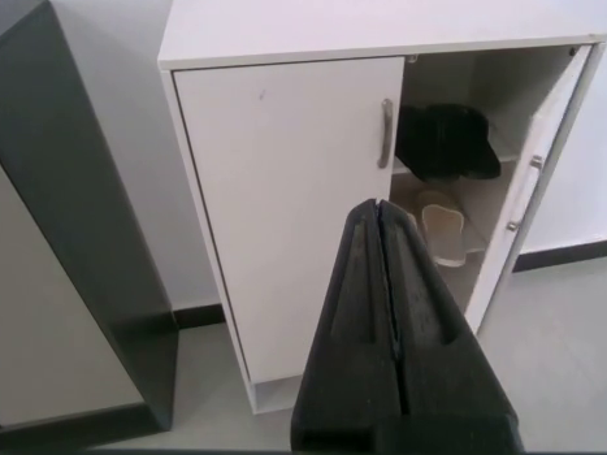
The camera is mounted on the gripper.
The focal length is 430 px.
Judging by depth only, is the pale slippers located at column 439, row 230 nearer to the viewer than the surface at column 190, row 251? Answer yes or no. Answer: Yes
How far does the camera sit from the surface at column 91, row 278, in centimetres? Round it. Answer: Around 65 centimetres
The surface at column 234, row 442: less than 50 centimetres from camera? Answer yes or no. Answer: No
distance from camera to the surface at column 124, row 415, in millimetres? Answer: Around 870 millimetres
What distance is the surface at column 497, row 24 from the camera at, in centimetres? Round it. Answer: Around 51 centimetres
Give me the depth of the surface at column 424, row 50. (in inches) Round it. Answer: Around 18 inches
